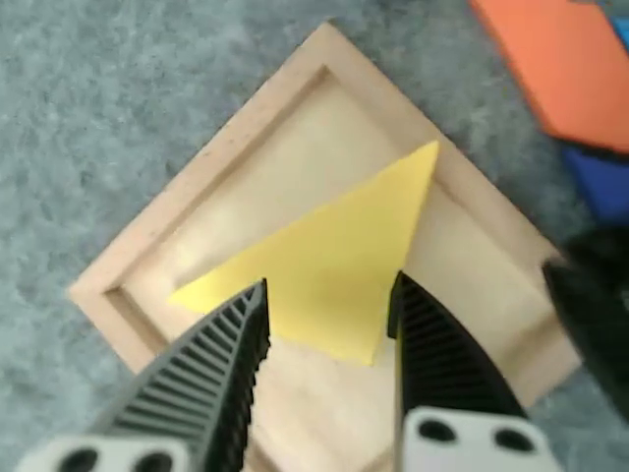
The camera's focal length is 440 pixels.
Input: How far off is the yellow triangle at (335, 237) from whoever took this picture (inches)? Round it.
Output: It's roughly 5 in from the lens.
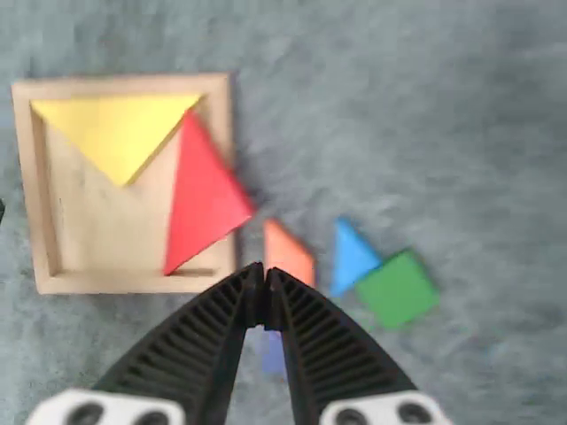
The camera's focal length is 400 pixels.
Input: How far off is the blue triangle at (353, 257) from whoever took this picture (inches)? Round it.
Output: It's roughly 9 in from the lens.
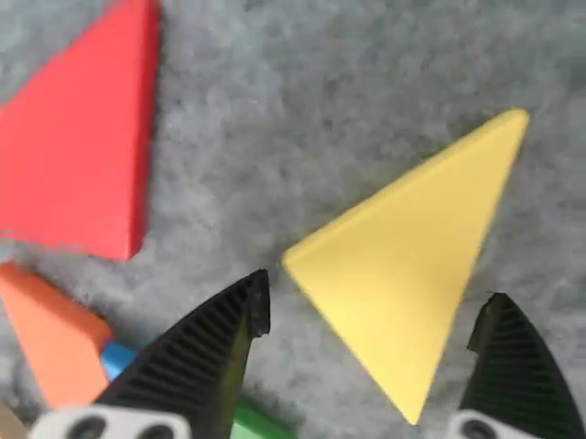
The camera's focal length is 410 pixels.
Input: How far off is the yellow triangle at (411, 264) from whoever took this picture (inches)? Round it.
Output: It's roughly 4 in from the lens.
